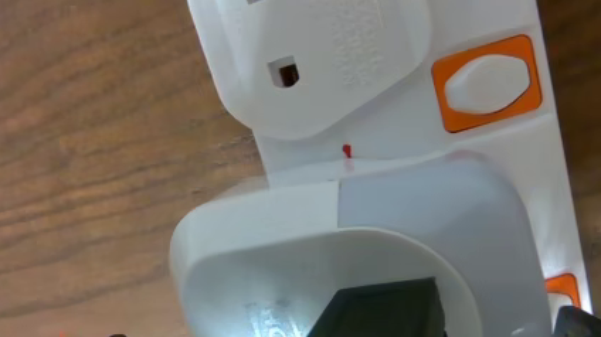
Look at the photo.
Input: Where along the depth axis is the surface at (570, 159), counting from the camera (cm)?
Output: 11.2 cm
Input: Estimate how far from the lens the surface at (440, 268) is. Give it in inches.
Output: 2.7 in
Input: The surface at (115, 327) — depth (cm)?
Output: 17.3 cm
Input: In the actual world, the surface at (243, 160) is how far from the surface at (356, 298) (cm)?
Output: 7.9 cm
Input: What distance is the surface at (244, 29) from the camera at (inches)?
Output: 3.9 in
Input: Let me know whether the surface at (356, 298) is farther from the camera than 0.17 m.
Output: nope
